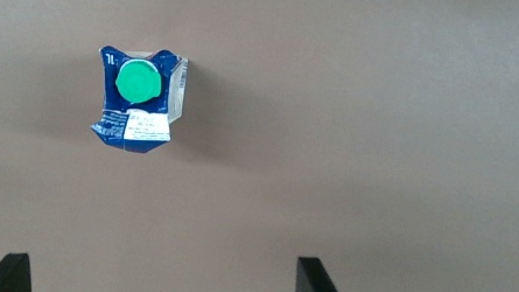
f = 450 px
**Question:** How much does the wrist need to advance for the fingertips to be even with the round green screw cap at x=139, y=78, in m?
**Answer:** about 0.188 m

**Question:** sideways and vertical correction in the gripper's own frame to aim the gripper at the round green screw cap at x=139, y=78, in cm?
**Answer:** left 3.2 cm, up 5.7 cm

